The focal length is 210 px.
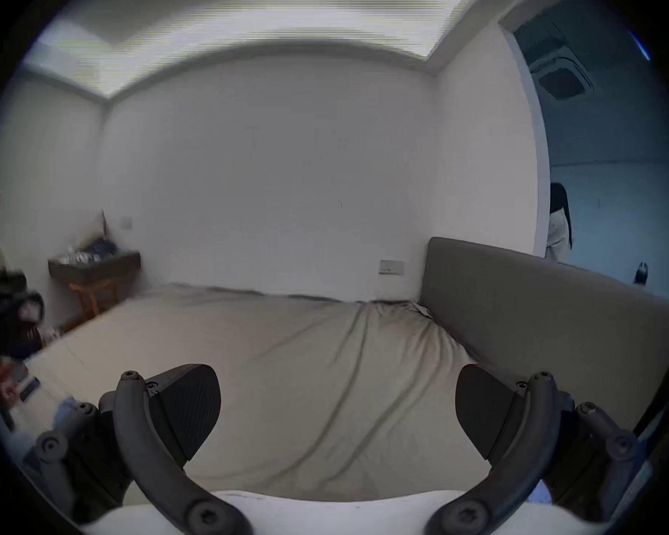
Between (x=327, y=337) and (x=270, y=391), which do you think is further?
(x=327, y=337)

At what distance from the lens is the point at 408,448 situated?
38.6 cm

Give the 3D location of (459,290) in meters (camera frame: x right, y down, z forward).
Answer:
(0.635, 0.115, 0.954)

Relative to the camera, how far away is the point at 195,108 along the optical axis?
1068mm

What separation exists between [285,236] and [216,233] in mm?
499

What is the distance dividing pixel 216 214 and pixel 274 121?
74.3cm

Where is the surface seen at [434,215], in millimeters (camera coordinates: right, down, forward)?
(691, -358, 1334)

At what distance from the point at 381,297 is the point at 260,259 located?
2.903 feet

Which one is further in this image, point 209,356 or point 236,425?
point 209,356

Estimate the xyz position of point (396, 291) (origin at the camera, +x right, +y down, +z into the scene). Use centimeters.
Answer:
(45.2, 17.2, 148.3)

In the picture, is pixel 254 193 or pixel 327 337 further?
pixel 254 193

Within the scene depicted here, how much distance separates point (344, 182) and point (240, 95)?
3.408 feet

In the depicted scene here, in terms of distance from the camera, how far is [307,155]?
4.074 ft

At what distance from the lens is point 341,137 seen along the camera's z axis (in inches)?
48.39

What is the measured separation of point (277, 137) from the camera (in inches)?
47.15

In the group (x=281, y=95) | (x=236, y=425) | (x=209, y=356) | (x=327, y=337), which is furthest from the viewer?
(x=281, y=95)

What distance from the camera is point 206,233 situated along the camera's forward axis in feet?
4.25

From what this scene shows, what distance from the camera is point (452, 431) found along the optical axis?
1.363 ft

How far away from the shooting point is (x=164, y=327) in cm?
80.6

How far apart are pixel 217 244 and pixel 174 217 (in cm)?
42.8

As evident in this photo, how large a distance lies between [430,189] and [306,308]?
1172 millimetres

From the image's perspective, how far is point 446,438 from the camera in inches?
15.60

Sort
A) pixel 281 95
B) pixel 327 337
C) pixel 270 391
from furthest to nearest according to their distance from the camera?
pixel 281 95 > pixel 327 337 > pixel 270 391
